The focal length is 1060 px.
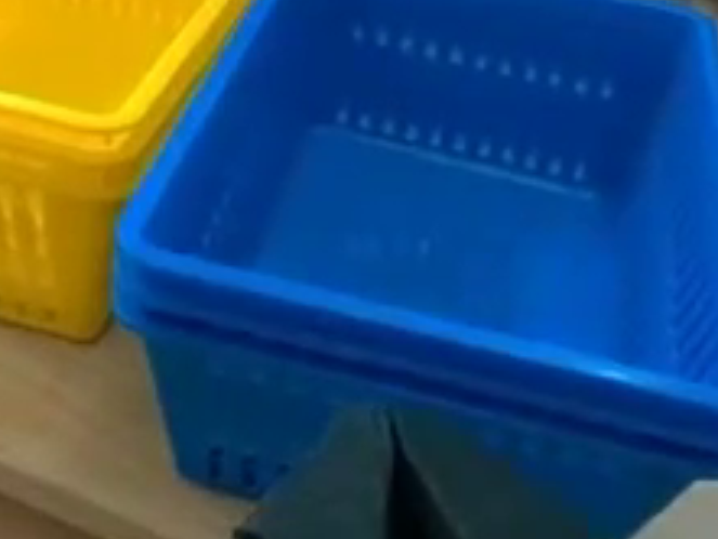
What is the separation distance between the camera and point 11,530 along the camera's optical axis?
0.266 m

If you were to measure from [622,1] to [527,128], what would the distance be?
1.81 inches

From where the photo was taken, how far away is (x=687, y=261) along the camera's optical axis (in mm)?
238

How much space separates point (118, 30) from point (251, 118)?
11.1cm

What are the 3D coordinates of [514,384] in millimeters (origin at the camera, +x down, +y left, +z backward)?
(19, -26, -177)

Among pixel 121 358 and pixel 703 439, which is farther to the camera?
pixel 121 358

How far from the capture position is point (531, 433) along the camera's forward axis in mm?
181

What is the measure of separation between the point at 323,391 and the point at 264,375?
0.011m

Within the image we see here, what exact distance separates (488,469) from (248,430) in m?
0.126

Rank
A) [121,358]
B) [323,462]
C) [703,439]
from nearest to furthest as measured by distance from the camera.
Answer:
[323,462]
[703,439]
[121,358]

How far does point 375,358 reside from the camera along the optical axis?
182 mm

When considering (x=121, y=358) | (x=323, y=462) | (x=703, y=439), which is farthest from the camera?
(x=121, y=358)

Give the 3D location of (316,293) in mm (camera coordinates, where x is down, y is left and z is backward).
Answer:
(4, 8, -181)

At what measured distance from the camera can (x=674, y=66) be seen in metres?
0.296

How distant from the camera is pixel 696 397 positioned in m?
0.171

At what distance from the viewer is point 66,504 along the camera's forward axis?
0.746 ft

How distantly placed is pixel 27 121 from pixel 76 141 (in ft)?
0.037

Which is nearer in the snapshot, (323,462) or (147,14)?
(323,462)

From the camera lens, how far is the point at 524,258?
0.296 metres

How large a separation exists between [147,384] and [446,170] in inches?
4.81

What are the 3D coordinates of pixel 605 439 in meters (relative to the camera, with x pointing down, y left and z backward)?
(0.028, -0.041, -0.177)

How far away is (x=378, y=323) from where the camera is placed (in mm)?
177
